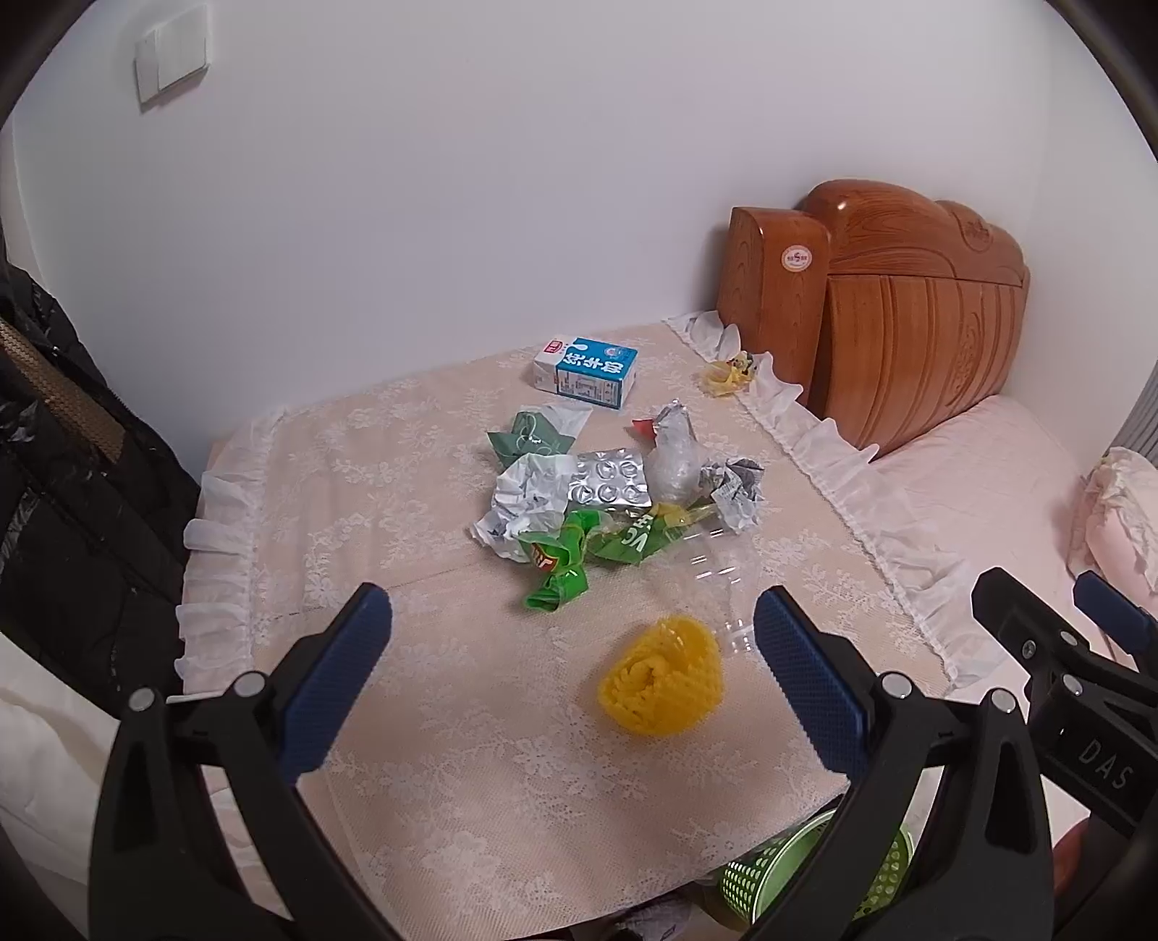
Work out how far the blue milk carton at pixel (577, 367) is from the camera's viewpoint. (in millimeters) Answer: approx. 474 mm
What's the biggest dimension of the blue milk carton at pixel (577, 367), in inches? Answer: approx. 4.4 in
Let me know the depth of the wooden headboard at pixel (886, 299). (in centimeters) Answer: approx. 57.0 cm
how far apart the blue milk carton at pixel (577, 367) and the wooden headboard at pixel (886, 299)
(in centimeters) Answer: approx. 56.3 cm
